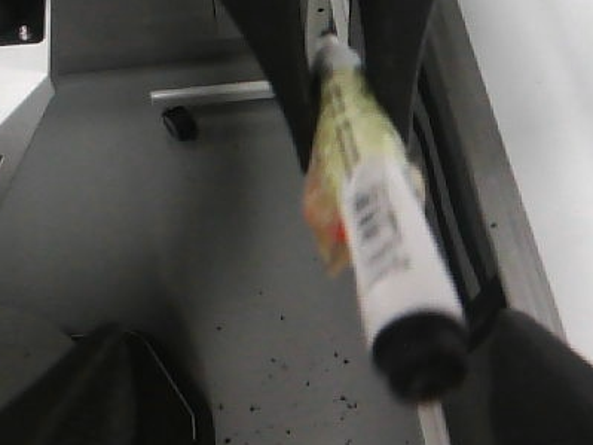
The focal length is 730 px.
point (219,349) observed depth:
116 cm
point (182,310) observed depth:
119 cm
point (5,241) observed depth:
124 cm
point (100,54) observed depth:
132 cm
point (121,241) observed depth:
124 cm
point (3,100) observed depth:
47 cm
